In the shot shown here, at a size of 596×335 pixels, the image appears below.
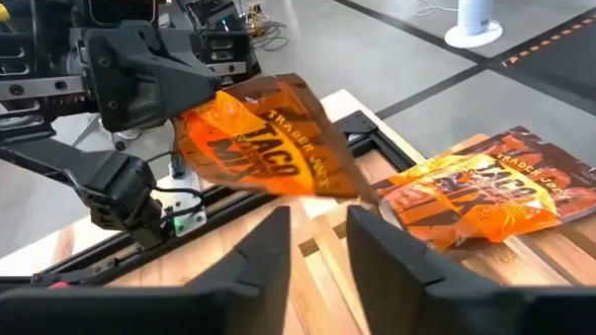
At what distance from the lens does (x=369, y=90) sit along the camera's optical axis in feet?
6.166

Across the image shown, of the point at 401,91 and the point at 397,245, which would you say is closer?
the point at 397,245

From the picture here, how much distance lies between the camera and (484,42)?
1.861 metres

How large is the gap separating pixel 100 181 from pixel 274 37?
266.2 centimetres

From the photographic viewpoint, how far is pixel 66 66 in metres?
0.194

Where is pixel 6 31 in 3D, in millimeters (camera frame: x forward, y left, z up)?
(187, 174, 81)

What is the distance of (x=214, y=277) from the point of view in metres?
0.060

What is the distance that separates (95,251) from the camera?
1.664 ft

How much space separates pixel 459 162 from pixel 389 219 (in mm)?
67

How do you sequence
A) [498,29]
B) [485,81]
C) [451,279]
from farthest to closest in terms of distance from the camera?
[498,29] > [485,81] > [451,279]

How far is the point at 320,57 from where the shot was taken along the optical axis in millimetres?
2315

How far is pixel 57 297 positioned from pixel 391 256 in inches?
2.33

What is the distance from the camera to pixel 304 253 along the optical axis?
22.3 centimetres

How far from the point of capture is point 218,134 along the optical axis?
0.171 m

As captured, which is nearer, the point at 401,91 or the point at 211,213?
the point at 211,213

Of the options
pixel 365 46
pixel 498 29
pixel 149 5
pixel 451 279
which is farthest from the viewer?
pixel 365 46

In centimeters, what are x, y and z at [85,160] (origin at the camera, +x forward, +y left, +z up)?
(39.9, 26.7, 0.9)

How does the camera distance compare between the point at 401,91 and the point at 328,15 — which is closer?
the point at 401,91

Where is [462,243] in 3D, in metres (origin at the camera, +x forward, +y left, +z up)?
(0.182, -0.091, -0.042)

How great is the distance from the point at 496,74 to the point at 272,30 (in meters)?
1.910

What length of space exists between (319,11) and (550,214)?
3.086 m

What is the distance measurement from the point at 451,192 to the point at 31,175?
2912 millimetres

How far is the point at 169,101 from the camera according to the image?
17.6 cm
